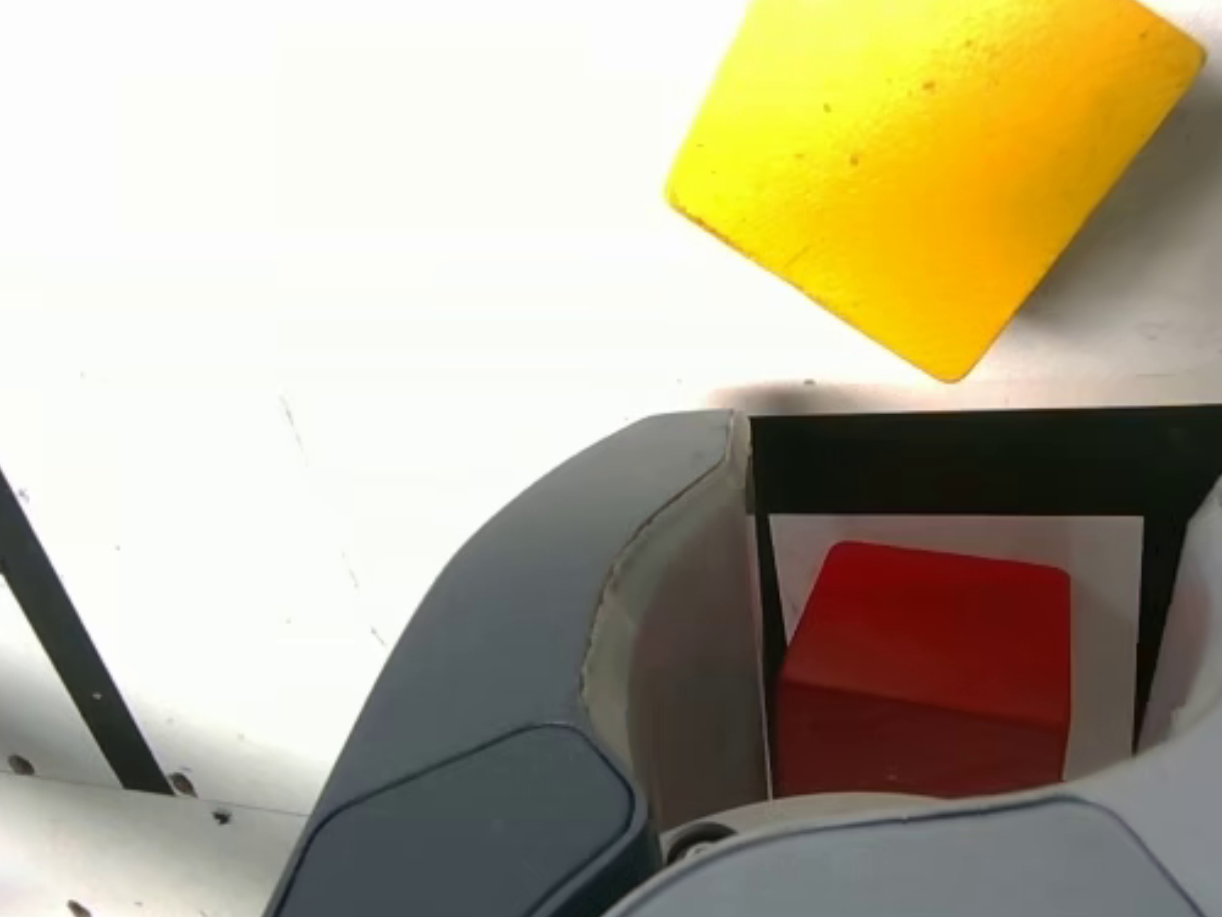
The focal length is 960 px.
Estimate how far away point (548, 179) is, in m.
0.151
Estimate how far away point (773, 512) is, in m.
0.167
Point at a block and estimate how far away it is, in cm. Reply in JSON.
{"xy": [932, 96], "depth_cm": 9.5}
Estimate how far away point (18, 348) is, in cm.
20.3
